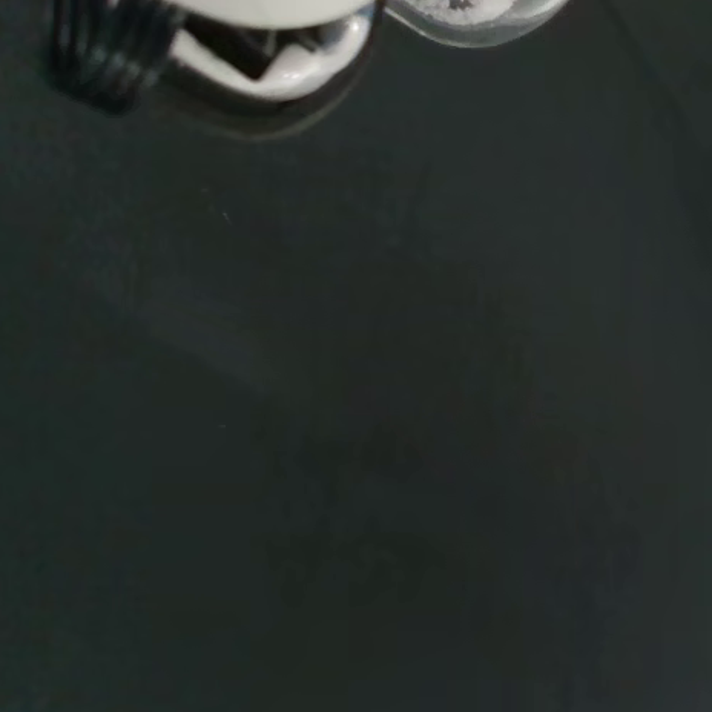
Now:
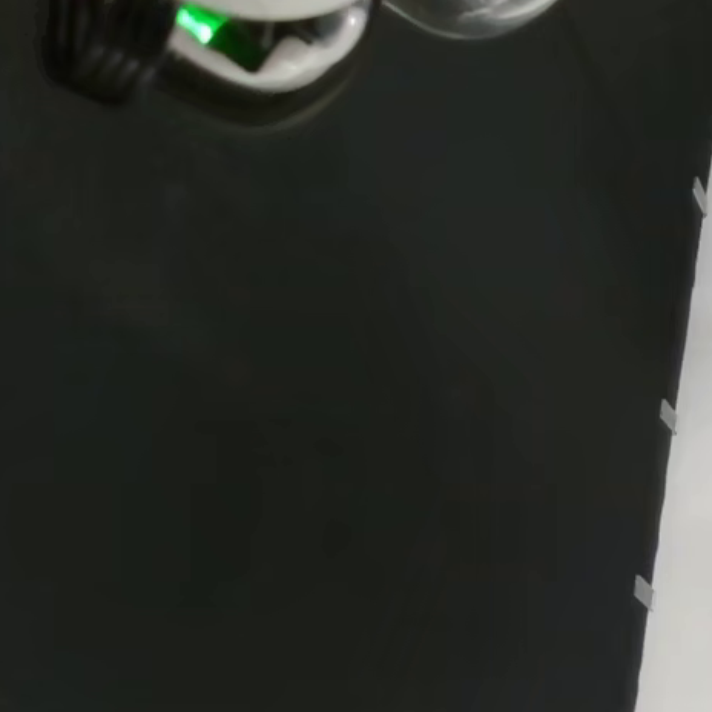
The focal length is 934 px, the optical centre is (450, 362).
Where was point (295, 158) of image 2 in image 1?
[345, 177]
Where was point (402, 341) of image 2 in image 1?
[469, 355]
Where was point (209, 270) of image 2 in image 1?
[265, 293]
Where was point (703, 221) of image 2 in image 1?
out of view
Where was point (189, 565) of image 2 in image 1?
[264, 591]
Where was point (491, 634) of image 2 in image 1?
[587, 655]
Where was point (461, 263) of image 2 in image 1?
[524, 273]
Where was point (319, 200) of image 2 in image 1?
[373, 217]
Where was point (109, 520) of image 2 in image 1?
[180, 549]
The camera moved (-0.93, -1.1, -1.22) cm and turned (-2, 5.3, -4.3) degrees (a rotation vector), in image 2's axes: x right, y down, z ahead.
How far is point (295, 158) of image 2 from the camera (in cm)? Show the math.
In image 1: (345, 177)
Lens distortion: small
Corrected for the turn = (345, 177) rotated by (2, -5.3, 4.3) degrees = (271, 129)
Disparity in y = 129 − 158 = -29 px
Pixels from centre = 129 − 362 = -233 px
Depth = (focal length × move down − pixels from centre × move ahead) / disparity = (934 × (-1.1) − (-233) × (-1.22)) / (-29) = (-1027.4 − 284.26) / (-29) = -1311.66 / (-29) = 45.2 cm
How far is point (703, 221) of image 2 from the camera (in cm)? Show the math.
In image 1: out of view, so can't triangulate
Depth by eye ≈ 98.8 cm
